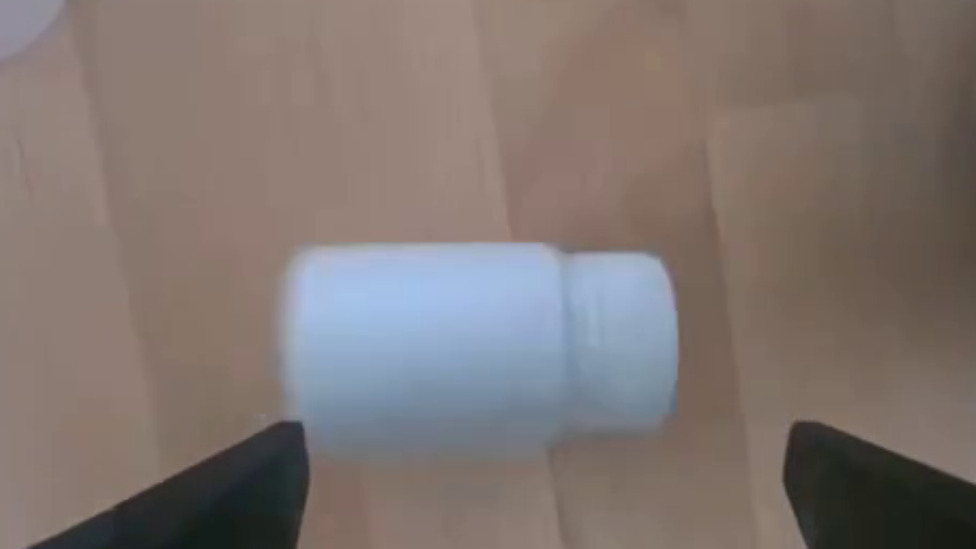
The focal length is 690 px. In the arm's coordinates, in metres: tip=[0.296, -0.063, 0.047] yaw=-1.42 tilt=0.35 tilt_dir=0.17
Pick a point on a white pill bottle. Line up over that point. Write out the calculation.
White pill bottle: pixel (472, 344)
Going straight down, the gripper lands at: (513, 421)
Error right in the image ≈ -0.010 m
Error up in the image ≈ 0.019 m
Image right, in the arm's axes = (cos(yaw), sin(yaw)) = (cos(-1.42), sin(-1.42)) = (0.150, -0.989)
Image up, in the arm's axes = (-sin(yaw), cos(yaw)) = (0.989, 0.150)
Move = error right × image right + error up × image up = -0.010 × (0.150, -0.989) + 0.019 × (0.989, 0.150) = (0.017, 0.013) m
New position = tip + move = (0.296, -0.063) + (0.017, 0.013) = (0.313, -0.050) m
Length of the move = √(0.017² + 0.013²) = 0.021 m
Lined up before the move (within 0.02 m)? 0.021 ≥ 0.02, so no
